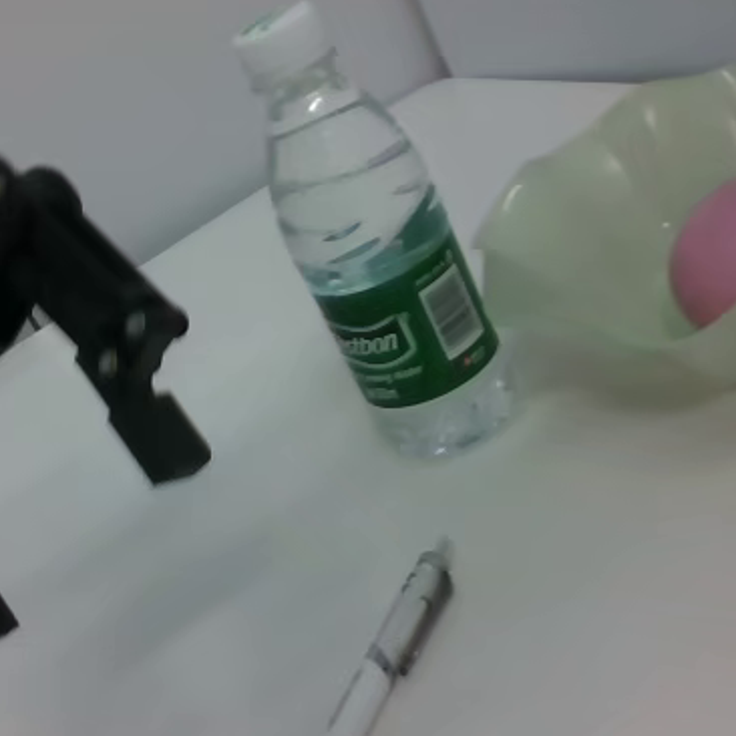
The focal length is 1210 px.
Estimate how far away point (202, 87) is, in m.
0.866
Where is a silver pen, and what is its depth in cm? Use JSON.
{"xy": [425, 592], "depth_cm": 40.5}
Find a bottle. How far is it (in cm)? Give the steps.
Position in the image: (362, 218)
Edges: (266, 16), (469, 446)
Size in the image = sqrt((469 - 266)^2 + (446 - 16)^2) = 476 px
Physical size: about 17.7 cm
Distance from the camera = focal length * physical size / size in the image = 1210 * 17.7 / 476 = 45.0 cm
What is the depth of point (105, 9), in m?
0.828
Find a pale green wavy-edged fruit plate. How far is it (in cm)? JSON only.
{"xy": [578, 238], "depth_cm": 51.6}
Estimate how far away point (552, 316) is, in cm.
44.7
